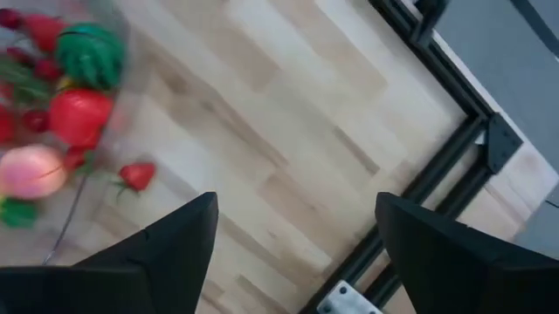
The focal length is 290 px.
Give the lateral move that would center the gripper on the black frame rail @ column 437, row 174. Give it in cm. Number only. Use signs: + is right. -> 19.8
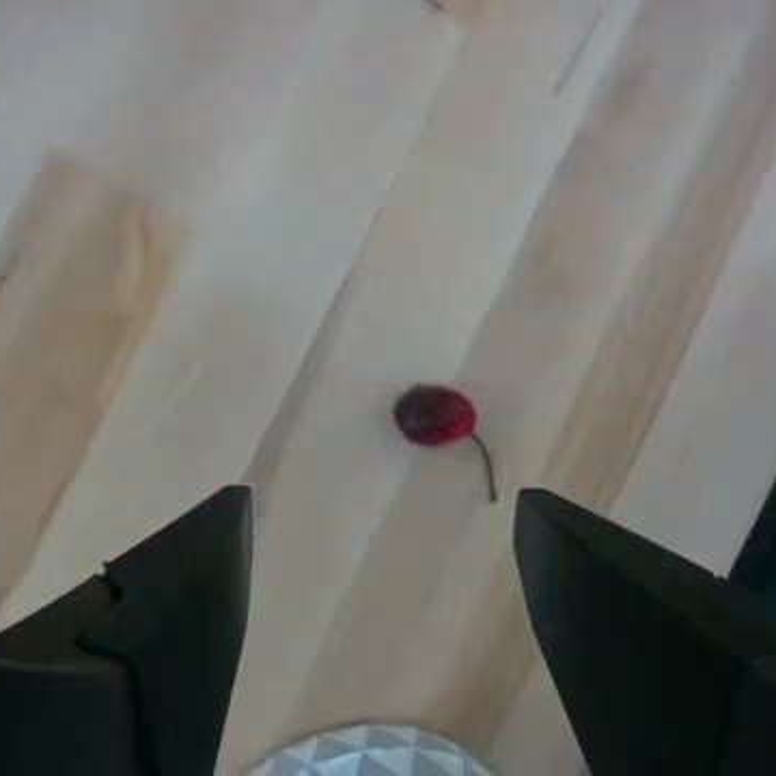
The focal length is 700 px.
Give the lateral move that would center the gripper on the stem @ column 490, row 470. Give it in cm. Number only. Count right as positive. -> 4.4
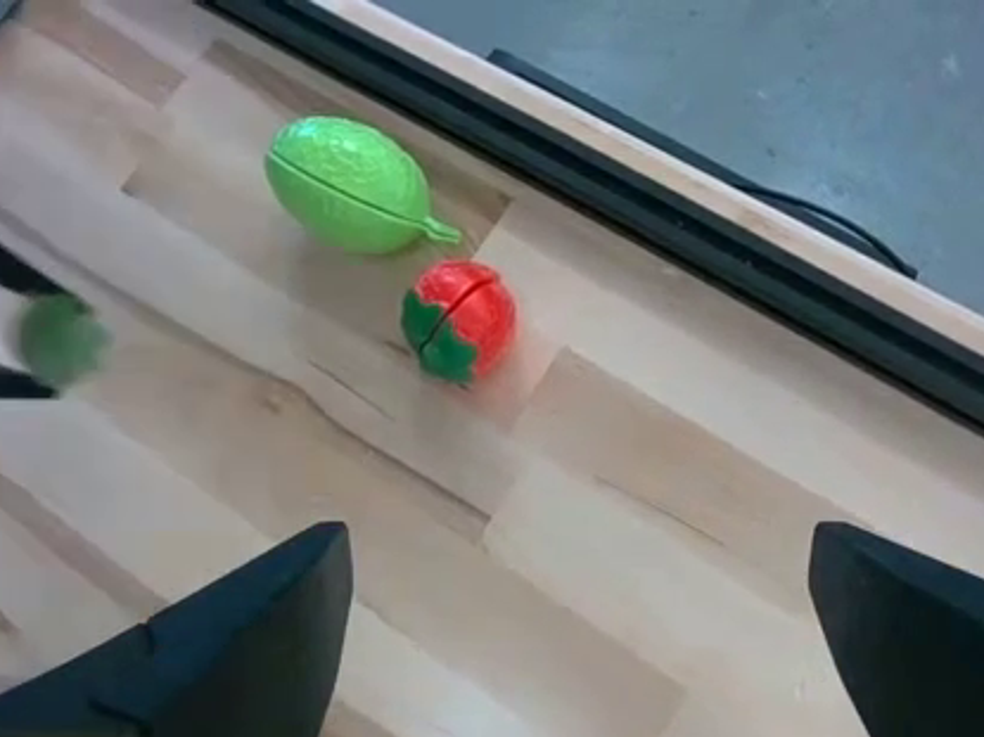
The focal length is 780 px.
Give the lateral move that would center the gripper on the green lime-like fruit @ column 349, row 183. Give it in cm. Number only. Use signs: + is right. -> -8.0
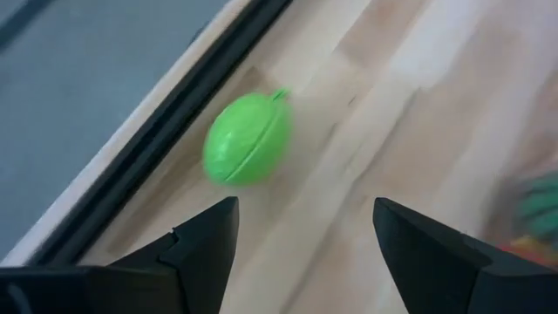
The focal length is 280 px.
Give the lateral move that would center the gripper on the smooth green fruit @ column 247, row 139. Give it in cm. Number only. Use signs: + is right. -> -3.1
